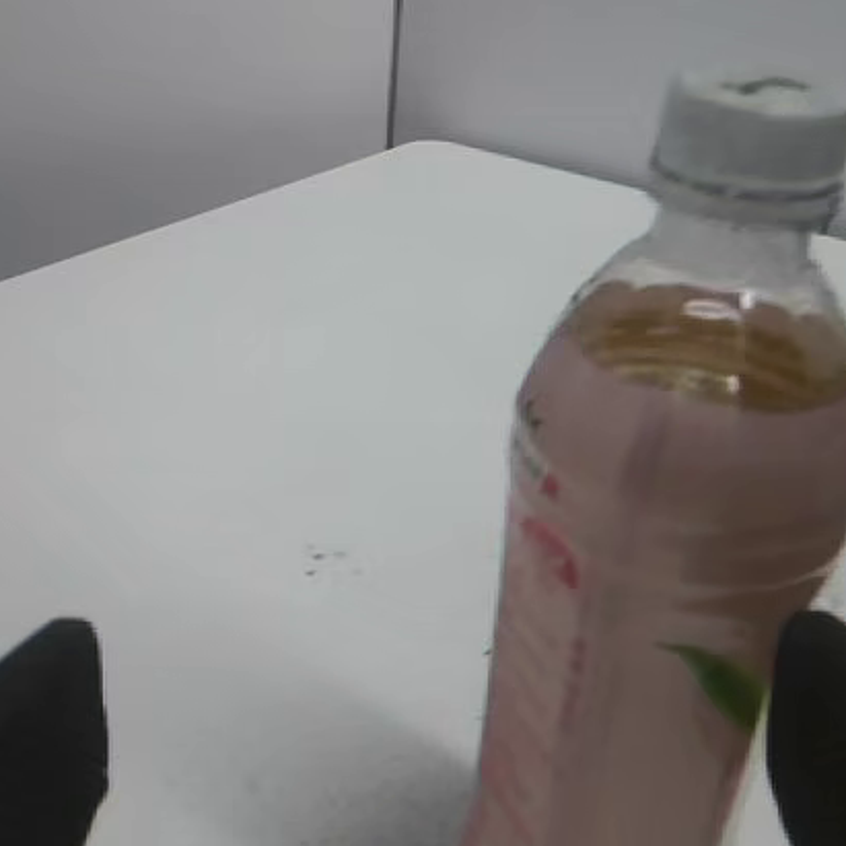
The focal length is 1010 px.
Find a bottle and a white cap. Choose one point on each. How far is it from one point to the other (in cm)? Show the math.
Bottle: pixel (692, 429), depth ≈ 15.2 cm
White cap: pixel (752, 145), depth ≈ 14.9 cm
Difference in the image plane ≈ 4.2 cm
Depth difference = 15.2 − 14.9 = 0.3 cm
Straight-line distance = √(difference in the image plane² + depth difference²) = √(4.2² + 0.3²) = 4.2 cm
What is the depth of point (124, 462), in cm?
39.9
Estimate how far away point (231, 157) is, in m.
0.811
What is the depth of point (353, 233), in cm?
67.2
